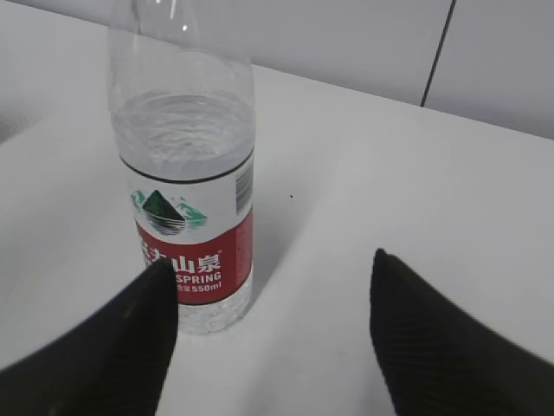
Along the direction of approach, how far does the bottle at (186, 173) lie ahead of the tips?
2.5 in
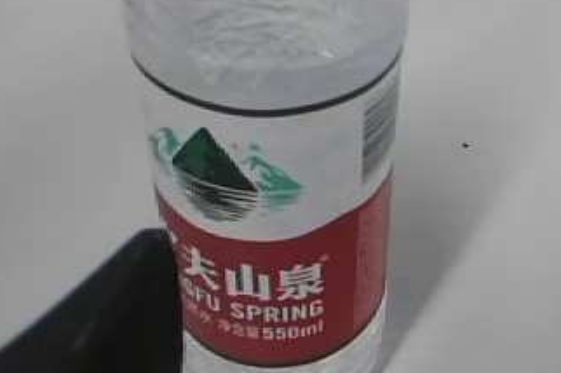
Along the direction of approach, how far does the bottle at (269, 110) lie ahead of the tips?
2.3 in
